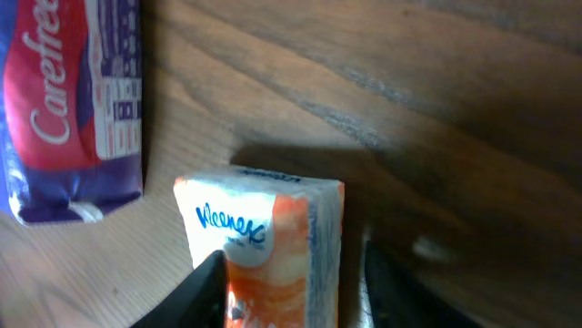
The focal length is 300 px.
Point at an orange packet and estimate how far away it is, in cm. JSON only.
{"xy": [261, 214], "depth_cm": 8.0}
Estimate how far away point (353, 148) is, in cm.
9.2
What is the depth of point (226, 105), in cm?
11.4
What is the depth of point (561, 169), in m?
0.068
